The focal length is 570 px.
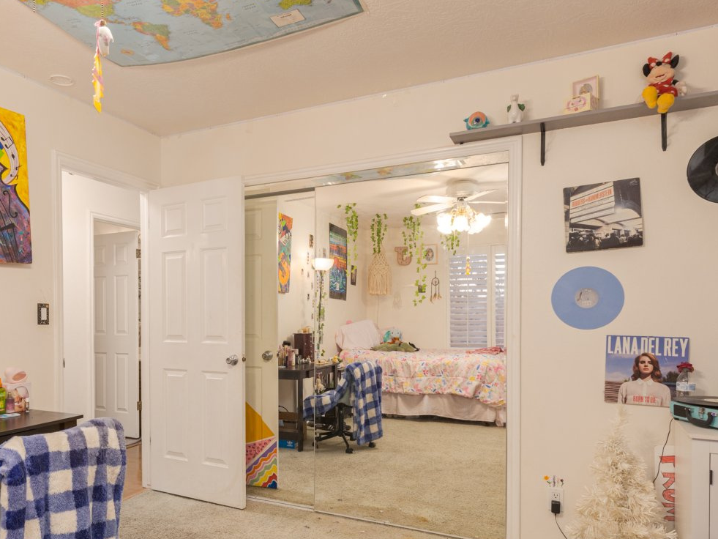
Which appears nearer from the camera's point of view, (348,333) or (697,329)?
(697,329)

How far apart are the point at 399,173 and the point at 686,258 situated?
57.6 inches

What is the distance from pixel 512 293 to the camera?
3.11 meters

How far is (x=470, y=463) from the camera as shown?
428 centimetres

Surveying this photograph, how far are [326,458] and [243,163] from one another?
7.63 feet

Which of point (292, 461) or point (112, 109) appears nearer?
point (112, 109)

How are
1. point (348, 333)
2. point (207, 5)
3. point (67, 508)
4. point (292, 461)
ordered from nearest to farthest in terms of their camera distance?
point (67, 508) → point (207, 5) → point (292, 461) → point (348, 333)

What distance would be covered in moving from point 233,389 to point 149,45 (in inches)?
77.8

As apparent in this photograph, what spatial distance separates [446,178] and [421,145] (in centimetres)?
125

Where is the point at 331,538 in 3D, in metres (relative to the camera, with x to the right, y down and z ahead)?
(-0.16, 1.48, 3.01)

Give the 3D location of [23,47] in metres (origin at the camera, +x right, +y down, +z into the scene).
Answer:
(-1.61, -1.06, 2.62)

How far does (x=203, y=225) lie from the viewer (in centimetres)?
365

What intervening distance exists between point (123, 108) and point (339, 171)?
1382mm

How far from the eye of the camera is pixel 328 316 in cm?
484

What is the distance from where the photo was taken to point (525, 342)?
307 cm

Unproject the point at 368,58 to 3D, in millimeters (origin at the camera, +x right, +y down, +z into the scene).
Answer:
(24, -1043, 3004)

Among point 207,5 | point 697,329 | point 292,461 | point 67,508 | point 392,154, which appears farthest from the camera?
point 292,461

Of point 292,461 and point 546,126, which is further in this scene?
point 292,461

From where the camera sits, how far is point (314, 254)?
4.45 m

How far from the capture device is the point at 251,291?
3.94 meters

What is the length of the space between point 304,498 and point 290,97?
2557mm

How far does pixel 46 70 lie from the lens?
2.85 metres

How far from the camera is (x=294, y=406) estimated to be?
4.41 meters
